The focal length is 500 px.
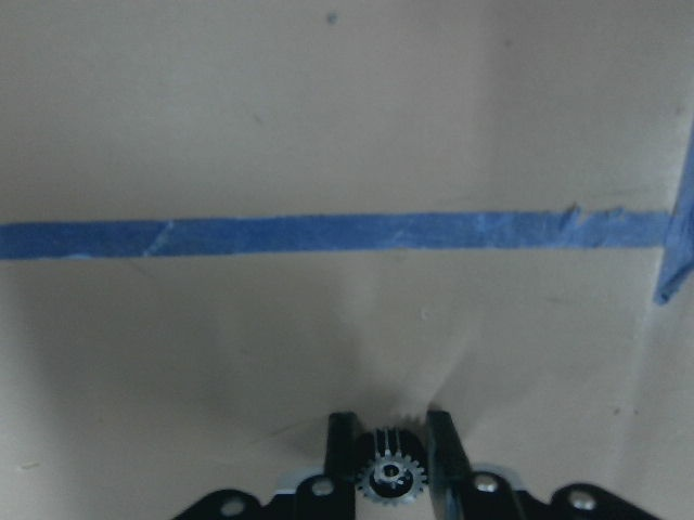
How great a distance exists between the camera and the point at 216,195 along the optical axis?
127 millimetres

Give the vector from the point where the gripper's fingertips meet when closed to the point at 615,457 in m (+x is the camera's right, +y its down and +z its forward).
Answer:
(0.074, 0.006, 0.003)

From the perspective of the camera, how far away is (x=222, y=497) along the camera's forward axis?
0.11 m

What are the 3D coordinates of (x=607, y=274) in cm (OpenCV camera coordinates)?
(7.1, 0.3, 13.9)

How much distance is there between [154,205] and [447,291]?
0.264 feet

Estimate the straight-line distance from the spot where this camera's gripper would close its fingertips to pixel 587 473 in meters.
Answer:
0.07

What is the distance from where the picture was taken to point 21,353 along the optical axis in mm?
142

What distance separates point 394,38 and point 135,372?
114 millimetres

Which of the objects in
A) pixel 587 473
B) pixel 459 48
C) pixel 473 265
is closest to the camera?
pixel 459 48

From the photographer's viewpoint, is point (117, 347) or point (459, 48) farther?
point (117, 347)

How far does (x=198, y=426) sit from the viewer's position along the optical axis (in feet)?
0.50

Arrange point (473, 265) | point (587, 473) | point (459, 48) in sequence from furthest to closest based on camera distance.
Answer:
1. point (587, 473)
2. point (473, 265)
3. point (459, 48)

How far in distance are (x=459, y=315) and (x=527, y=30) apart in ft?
0.24

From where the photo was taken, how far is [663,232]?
13.5 cm

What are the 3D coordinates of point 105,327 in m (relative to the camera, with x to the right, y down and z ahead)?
(-0.068, 0.018, 0.140)

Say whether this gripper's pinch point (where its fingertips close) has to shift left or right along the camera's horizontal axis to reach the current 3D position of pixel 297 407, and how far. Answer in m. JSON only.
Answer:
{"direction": "left", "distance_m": 0.028}

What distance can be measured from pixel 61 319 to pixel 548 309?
0.14 meters

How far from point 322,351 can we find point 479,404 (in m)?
0.05

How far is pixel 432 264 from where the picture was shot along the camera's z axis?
136 millimetres

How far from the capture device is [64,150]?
122 mm

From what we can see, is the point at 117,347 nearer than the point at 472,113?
No

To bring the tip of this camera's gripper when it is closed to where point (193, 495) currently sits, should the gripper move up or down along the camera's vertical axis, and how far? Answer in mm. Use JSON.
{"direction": "down", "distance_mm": 18}

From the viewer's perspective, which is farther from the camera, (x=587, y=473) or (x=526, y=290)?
(x=587, y=473)

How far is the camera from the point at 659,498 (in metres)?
0.17

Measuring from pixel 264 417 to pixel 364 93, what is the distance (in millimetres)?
98

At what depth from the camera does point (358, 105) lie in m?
0.12

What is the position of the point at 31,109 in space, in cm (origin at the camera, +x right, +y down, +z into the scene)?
(-7.5, -3.6, 11.8)
